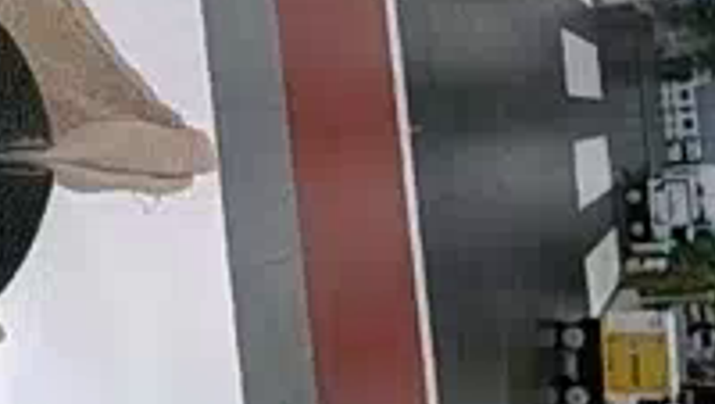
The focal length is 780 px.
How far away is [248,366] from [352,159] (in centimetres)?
88.7

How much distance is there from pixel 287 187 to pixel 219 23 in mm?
522

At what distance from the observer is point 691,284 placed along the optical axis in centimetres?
806.3

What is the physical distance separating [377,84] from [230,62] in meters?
0.96

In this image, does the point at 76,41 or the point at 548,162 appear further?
the point at 548,162

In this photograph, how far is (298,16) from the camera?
235.8 cm

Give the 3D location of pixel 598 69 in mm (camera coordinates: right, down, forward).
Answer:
(2420, -1346, 7928)

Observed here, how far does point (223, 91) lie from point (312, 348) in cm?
81.8

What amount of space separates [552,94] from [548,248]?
49.19 inches

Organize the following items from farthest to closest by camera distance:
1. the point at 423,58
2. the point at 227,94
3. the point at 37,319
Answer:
the point at 423,58 > the point at 227,94 > the point at 37,319

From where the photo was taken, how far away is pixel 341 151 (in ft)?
8.40

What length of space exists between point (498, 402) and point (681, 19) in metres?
11.03

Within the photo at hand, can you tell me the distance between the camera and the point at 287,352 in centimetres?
218.1

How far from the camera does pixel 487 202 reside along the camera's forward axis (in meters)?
4.04

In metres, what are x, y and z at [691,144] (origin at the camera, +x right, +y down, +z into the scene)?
(5.627, -0.987, 13.434)

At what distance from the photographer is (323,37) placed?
2.50m

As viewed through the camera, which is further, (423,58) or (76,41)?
(423,58)

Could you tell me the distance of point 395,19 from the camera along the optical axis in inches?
121.99

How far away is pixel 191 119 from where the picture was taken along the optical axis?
45.5cm

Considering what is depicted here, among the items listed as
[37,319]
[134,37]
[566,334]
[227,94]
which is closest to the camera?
[37,319]

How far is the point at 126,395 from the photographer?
40.1 centimetres

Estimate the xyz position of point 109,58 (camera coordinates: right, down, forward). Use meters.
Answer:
(-0.127, -0.073, 0.383)
